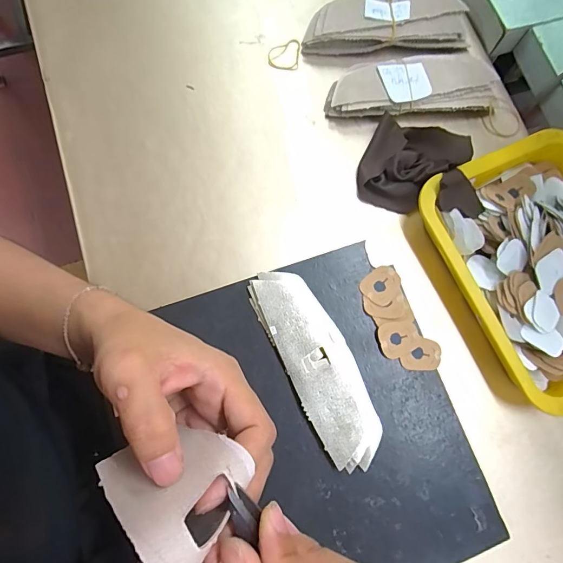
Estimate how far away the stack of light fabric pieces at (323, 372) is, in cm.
36.1
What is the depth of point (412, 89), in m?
0.430
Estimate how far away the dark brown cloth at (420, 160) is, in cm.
42.1
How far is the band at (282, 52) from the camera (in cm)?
46.8
